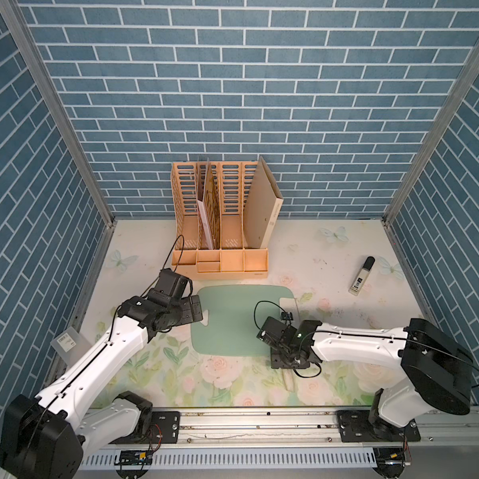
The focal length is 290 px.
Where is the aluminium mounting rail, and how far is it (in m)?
(300, 442), 0.742 m
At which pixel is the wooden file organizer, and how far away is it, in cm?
(209, 219), 95.2 cm
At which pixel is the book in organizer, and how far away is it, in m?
(208, 208), 0.911 m
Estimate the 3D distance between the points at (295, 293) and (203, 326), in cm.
32.9
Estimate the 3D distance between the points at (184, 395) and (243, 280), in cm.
40.2
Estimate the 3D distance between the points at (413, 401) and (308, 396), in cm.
32.6
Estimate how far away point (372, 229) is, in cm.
122.0
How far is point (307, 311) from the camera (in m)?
0.968
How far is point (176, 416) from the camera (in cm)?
76.5
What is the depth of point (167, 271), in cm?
63.6
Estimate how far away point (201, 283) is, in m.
1.035
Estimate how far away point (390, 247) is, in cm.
115.6
